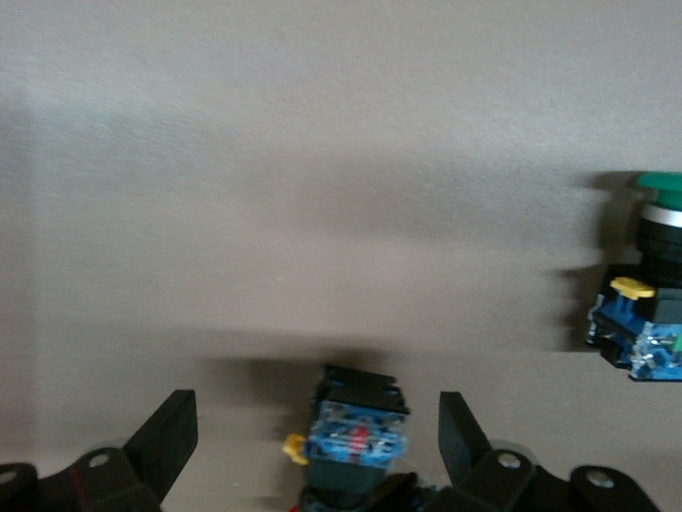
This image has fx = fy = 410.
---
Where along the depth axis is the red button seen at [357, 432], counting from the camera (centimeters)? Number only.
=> 14.9
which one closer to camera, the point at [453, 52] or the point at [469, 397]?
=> point at [453, 52]
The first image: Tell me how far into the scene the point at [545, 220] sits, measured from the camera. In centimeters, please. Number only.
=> 16.7
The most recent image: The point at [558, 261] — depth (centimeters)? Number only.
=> 17.2
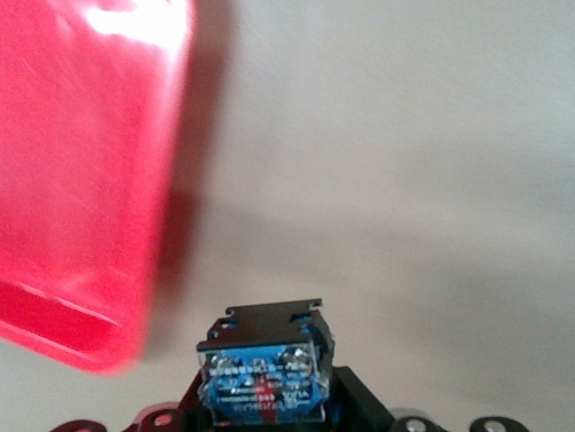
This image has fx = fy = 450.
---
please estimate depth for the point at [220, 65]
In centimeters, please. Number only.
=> 25.3
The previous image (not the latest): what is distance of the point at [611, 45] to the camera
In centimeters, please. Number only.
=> 15.2
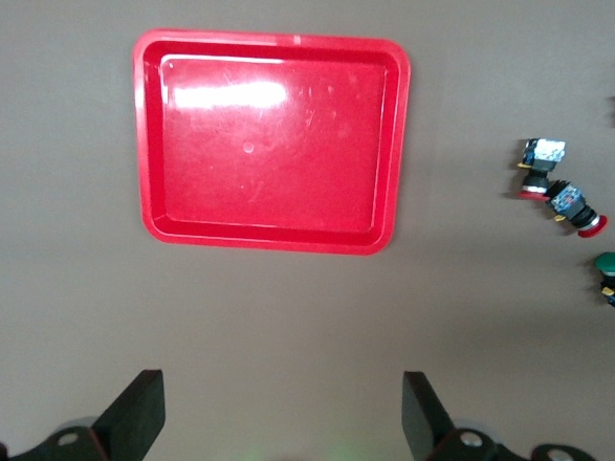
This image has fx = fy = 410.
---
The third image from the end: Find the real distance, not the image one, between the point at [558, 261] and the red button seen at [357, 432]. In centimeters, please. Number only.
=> 10.7
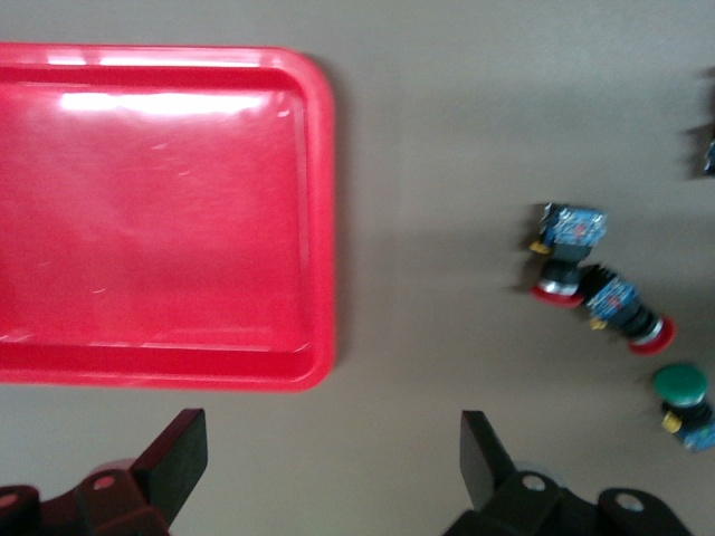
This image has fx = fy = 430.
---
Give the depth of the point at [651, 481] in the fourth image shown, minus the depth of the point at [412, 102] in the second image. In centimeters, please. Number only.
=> 21.3
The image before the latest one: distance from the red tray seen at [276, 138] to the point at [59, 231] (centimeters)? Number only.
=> 34.0
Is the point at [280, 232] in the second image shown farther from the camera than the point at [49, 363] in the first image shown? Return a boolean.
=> True
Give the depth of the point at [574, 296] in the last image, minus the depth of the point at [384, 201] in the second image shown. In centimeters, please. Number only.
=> 9.4
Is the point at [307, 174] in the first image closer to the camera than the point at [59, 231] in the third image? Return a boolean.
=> True
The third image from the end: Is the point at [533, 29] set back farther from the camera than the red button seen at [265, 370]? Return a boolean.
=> True
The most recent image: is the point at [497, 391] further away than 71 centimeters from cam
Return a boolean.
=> False
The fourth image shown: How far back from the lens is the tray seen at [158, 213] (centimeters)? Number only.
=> 34.2
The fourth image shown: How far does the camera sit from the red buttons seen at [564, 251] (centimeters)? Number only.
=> 32.2
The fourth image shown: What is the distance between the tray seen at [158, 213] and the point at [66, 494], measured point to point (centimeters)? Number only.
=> 26.9
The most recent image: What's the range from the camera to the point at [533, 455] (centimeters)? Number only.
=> 43.4
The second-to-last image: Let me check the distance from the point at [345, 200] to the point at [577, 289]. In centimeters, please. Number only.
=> 36.2
